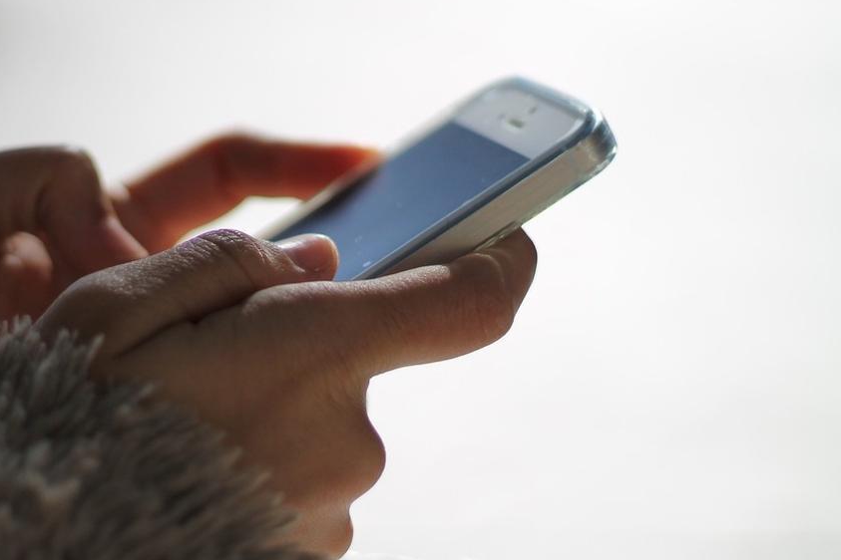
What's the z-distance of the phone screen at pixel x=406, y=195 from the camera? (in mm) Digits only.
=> 420
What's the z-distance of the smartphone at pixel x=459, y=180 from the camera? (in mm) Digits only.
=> 407
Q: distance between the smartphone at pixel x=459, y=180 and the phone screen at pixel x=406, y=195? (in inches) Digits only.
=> 0.7
